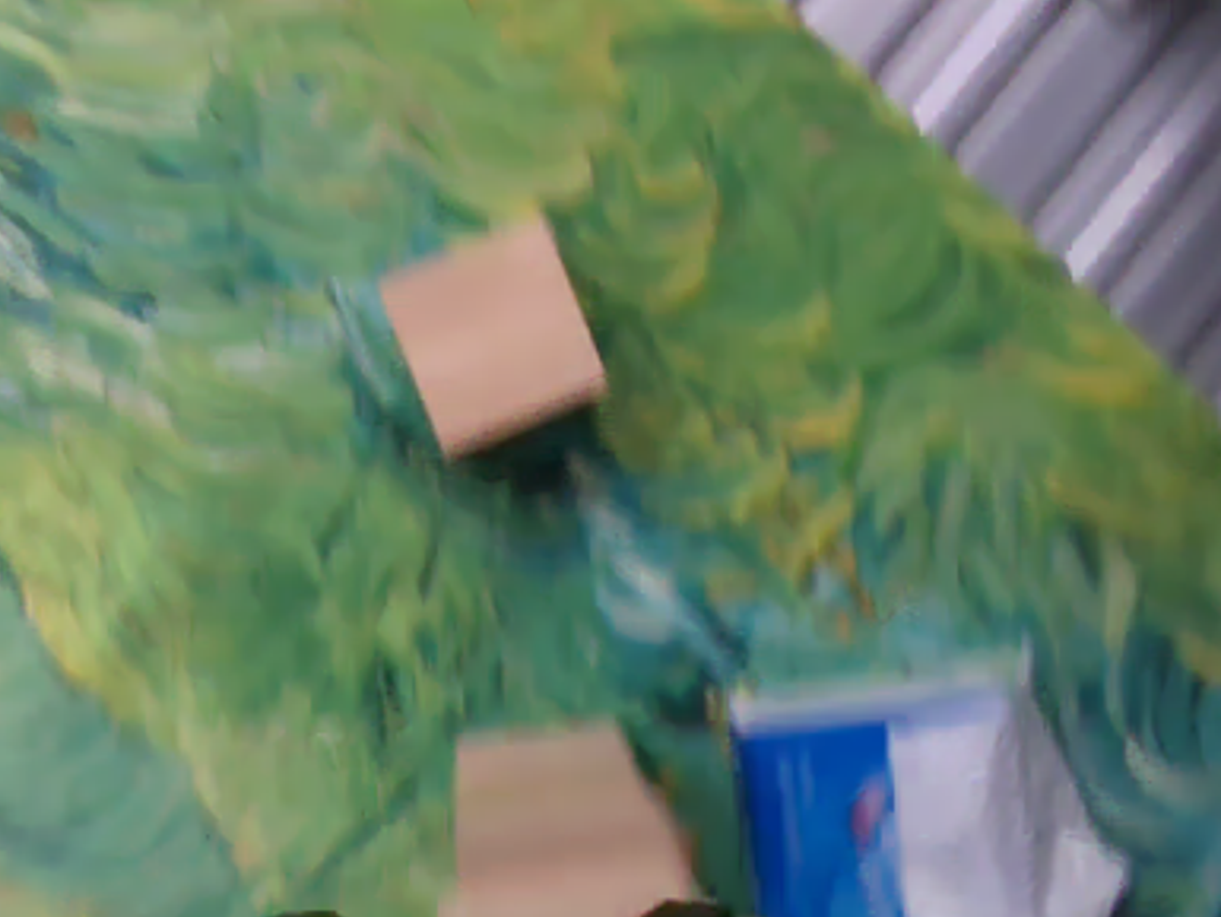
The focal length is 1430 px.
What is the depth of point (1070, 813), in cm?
54.8
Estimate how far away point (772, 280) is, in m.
0.54
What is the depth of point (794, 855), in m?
0.50
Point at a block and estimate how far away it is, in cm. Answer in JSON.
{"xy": [483, 306], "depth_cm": 47.5}
